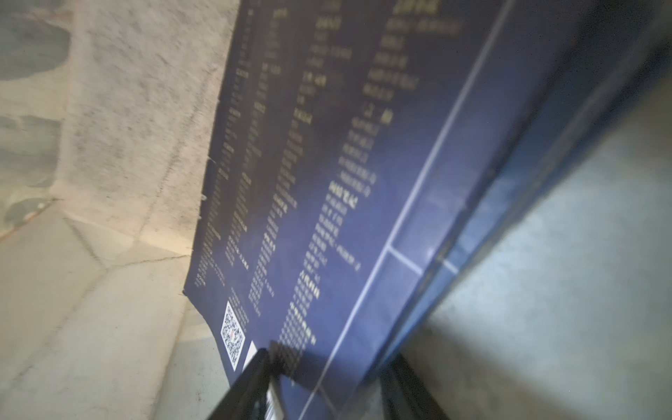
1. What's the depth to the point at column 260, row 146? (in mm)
97 mm or so.
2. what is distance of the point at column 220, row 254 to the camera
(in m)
The point at column 220, row 254 sits about 0.120 m away.
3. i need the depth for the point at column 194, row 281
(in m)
I'd say 0.143 m.
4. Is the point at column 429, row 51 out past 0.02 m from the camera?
Yes.
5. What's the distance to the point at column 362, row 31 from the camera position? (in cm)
I'd say 6.1 cm.
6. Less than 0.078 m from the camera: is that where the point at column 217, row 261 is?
No.
